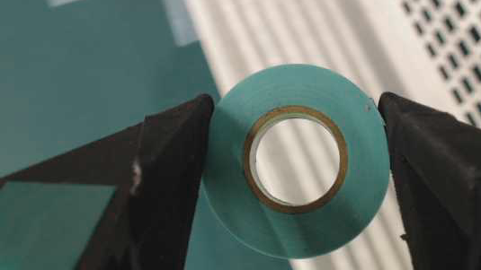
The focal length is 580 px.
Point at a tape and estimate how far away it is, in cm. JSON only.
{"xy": [280, 229], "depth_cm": 14.6}
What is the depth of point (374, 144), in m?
0.15
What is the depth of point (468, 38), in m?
0.30
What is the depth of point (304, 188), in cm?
32.8
